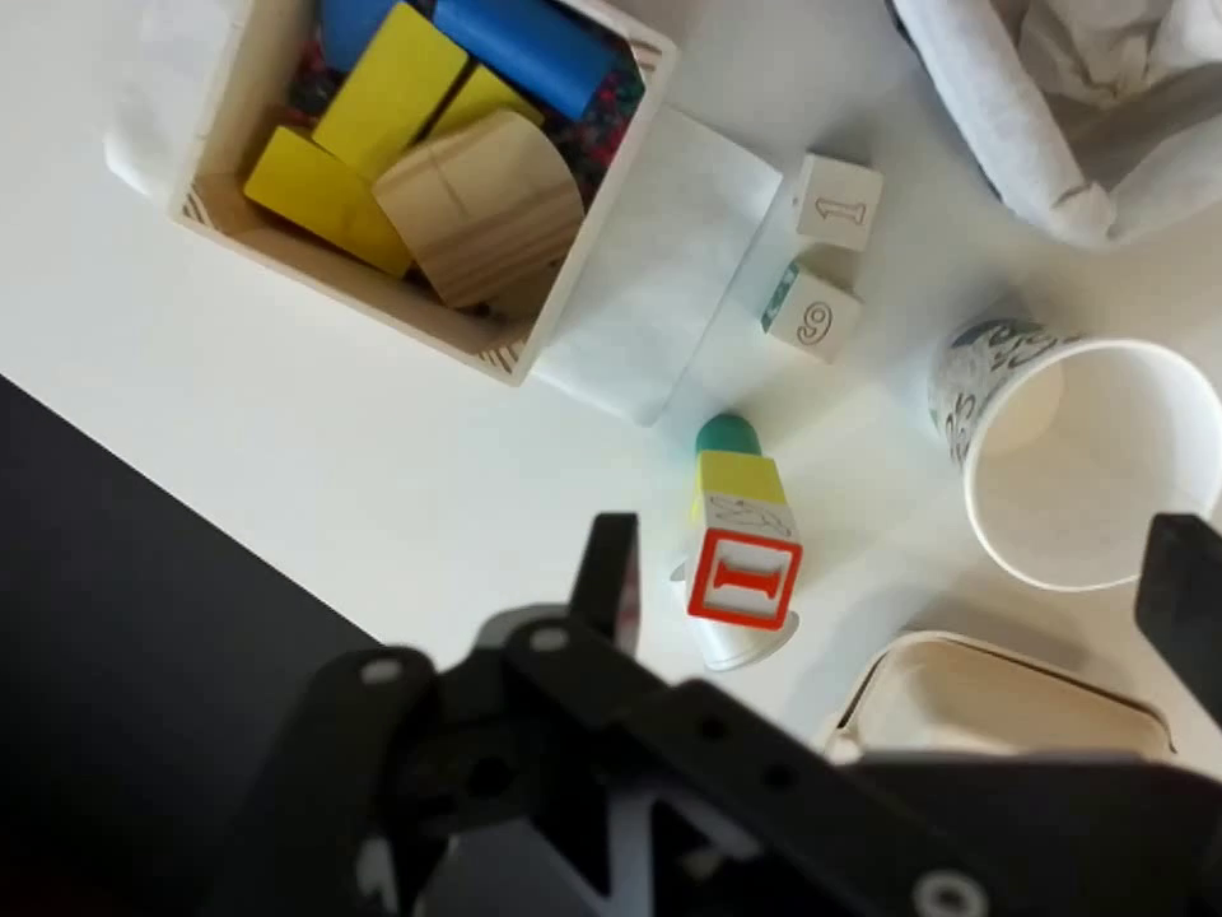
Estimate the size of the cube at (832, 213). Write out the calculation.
Real size ≈ 3.1 cm
Endpoints: (826, 244), (844, 162)
Size in the image = √((844 - 826)² + (244 - 162)²) = 84 px
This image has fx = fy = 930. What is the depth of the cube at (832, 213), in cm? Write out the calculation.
Distance from the camera = focal length × real size / size in the image = 930 × 3.1 / 84 = 34.3 cm
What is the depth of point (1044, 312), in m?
0.404
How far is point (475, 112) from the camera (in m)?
0.347
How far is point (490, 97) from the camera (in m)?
0.346
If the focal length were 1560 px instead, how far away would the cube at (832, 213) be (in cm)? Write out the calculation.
Distance from the camera = focal length × real size / size in the image = 1560 × 3.1 / 84 = 57.6 cm
